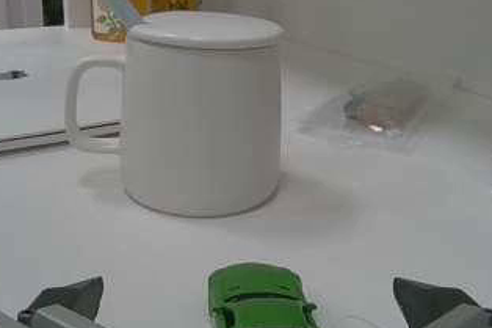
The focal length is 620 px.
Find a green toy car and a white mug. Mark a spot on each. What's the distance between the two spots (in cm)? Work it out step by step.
Green toy car: pixel (256, 300), depth ≈ 22.2 cm
White mug: pixel (198, 143), depth ≈ 31.2 cm
Gap across the image ≈ 6.2 cm
Depth gap = 31.2 - 22.2 = 9.0 cm
Distance = sqrt(gap across the image^2 + depth gap^2) = sqrt(6.2^2 + 9.0^2) = 10.9 cm
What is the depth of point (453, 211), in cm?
34.3
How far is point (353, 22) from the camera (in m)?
0.709
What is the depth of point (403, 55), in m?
0.655
